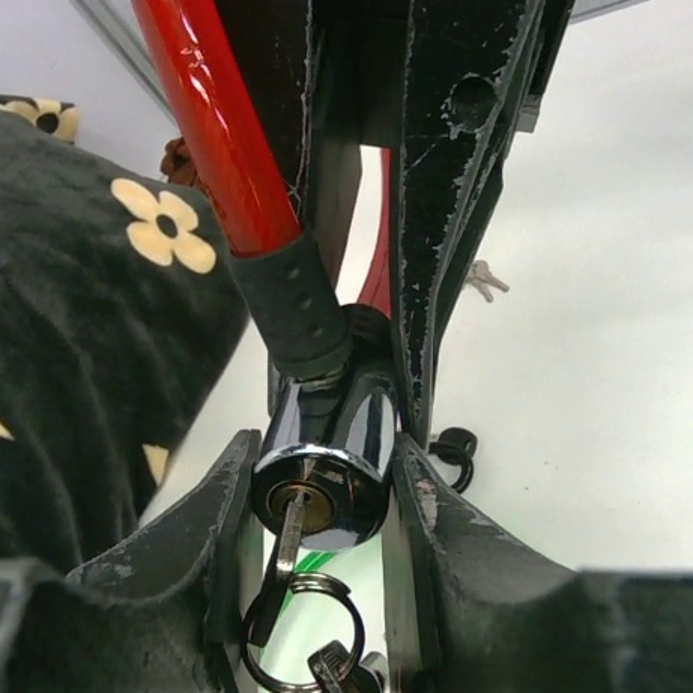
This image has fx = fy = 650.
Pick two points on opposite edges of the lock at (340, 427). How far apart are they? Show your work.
True span: about 2.4 cm
Edges: (273, 420), (394, 433)
Apparent span = sqrt((394 - 273)^2 + (433 - 420)^2) = 122 px
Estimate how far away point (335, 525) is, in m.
0.118
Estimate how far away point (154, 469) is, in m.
0.557
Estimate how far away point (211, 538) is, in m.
0.087
